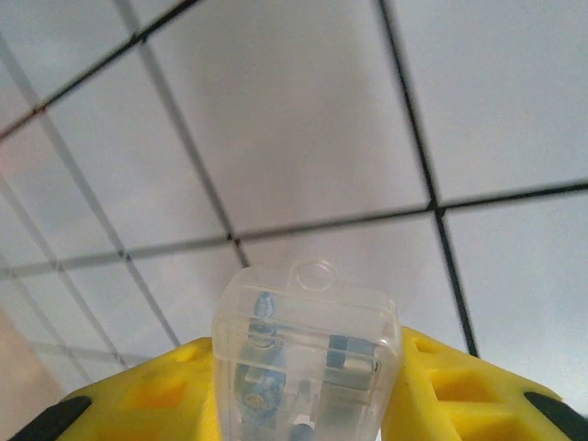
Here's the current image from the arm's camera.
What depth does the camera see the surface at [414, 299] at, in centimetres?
About 15.2cm
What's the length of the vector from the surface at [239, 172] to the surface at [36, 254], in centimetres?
About 24.4cm
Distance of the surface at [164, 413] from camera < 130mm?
Yes
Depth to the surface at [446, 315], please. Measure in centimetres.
About 14.9cm
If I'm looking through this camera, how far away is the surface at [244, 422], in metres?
About 0.073m
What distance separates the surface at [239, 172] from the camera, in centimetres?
About 16.3cm
